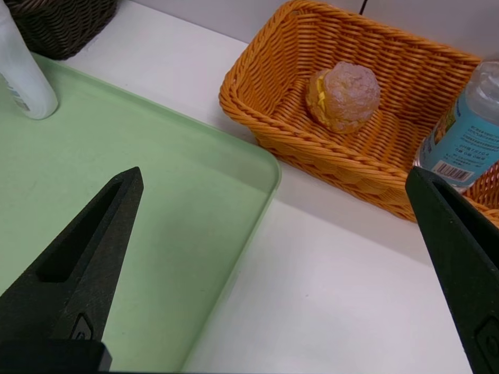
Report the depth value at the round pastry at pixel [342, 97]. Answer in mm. approx. 346mm
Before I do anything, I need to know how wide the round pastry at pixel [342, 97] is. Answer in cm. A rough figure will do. approx. 7cm
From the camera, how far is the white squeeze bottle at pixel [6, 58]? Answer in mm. approx. 310mm
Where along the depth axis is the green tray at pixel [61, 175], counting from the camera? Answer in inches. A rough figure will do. approx. 14in
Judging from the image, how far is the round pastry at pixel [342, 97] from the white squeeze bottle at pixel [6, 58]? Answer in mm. approx. 319mm
